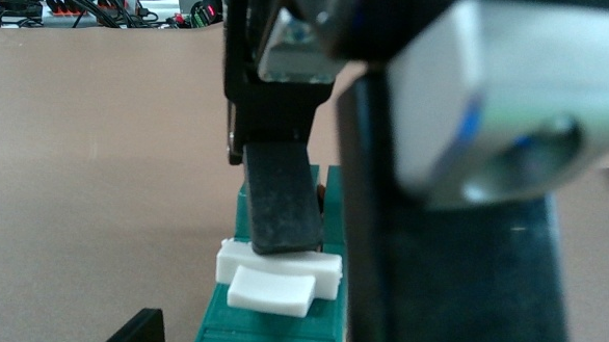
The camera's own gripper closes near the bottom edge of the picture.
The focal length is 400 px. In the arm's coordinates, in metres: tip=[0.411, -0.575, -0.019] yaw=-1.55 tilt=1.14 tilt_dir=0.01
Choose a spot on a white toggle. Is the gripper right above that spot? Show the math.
White toggle: pixel (277, 283)
Where the gripper would land: (280, 330)
Error right in the picture: about 0.002 m
Error up in the picture: about -0.025 m (as if seen from straight overhead; perspective puts the point's pixel above the landing spot)
Picture right, in the arm's axes = (cos(yaw), sin(yaw)) = (cos(-1.55), sin(-1.55)) = (0.021, -1.000)
Picture up, in the arm's axes = (-sin(yaw), cos(yaw)) = (1.000, 0.021)
Move = error right * picture right + error up * picture up = 0.002 * (0.021, -1.000) + (-0.025) * (1.000, 0.021) = (-0.025, -0.003) m
New position = tip + move = (0.411, -0.575) + (-0.025, -0.003) = (0.386, -0.578) m
Distance to move = sqrt((-0.025)^2 + (-0.003)^2) = 0.025 m
Lined up (within 0.02 m)? 0.025 >= 0.02, so no
